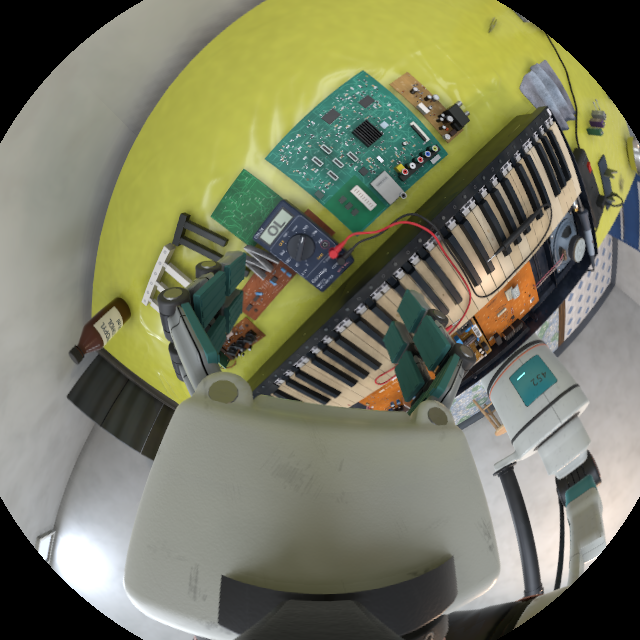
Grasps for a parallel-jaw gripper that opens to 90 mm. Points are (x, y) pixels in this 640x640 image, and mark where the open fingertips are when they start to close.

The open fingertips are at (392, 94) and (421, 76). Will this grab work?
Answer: No

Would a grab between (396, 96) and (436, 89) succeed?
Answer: Yes

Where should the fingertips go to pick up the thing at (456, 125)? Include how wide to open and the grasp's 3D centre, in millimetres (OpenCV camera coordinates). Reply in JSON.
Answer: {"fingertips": [[416, 115], [442, 96]], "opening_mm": 62, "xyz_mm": [146, -285, 165]}

